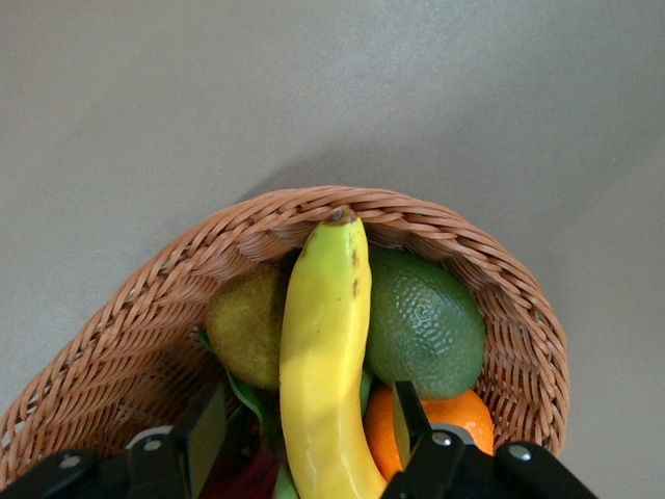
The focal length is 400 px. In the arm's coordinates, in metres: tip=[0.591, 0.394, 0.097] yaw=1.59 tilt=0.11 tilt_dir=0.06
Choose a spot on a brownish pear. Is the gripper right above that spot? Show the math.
Brownish pear: at (249, 327)
Spot straight below the gripper: (309, 388)
Offset right in the image ≈ -0.030 m
Offset up in the image ≈ 0.015 m
Image right, in the arm's axes = (cos(yaw), sin(yaw)) = (cos(1.59), sin(1.59)) = (-0.019, 1.000)
Image up, in the arm's axes = (-sin(yaw), cos(yaw)) = (-1.000, -0.019)
Move = offset right × image right + offset up × image up = -0.030 × (-0.019, 1.000) + 0.015 × (-1.000, -0.019) = (-0.014, -0.030) m
New position = tip + move = (0.591, 0.394) + (-0.014, -0.030) = (0.577, 0.364) m
Length of the move = √((-0.014)² + (-0.030)²) = 0.033 m
Lined up (within 0.02 m)? 0.033 ≥ 0.02, so no
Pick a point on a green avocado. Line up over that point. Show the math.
Green avocado: at (420, 323)
Spot straight below the gripper: (309, 388)
Offset right in the image ≈ 0.049 m
Offset up in the image ≈ 0.021 m
Image right, in the arm's axes = (cos(yaw), sin(yaw)) = (cos(1.59), sin(1.59)) = (-0.019, 1.000)
Image up, in the arm's axes = (-sin(yaw), cos(yaw)) = (-1.000, -0.019)
Move = offset right × image right + offset up × image up = 0.049 × (-0.019, 1.000) + 0.021 × (-1.000, -0.019) = (-0.022, 0.049) m
New position = tip + move = (0.591, 0.394) + (-0.022, 0.049) = (0.569, 0.443) m
Length of the move = √((-0.022)² + 0.049²) = 0.054 m
Already lined up (within 0.02 m)? 0.054 ≥ 0.02, so no
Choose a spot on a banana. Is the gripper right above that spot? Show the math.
Banana: at (327, 353)
Spot straight below the gripper: (309, 388)
Offset right in the image ≈ 0.008 m
Offset up in the image ≈ 0.016 m
Image right, in the arm's axes = (cos(yaw), sin(yaw)) = (cos(1.59), sin(1.59)) = (-0.019, 1.000)
Image up, in the arm's axes = (-sin(yaw), cos(yaw)) = (-1.000, -0.019)
Move = offset right × image right + offset up × image up = 0.008 × (-0.019, 1.000) + 0.016 × (-1.000, -0.019) = (-0.016, 0.008) m
New position = tip + move = (0.591, 0.394) + (-0.016, 0.008) = (0.575, 0.402) m
Length of the move = √((-0.016)² + 0.008²) = 0.018 m
Lined up (within 0.02 m)? 0.018 < 0.02, so yes
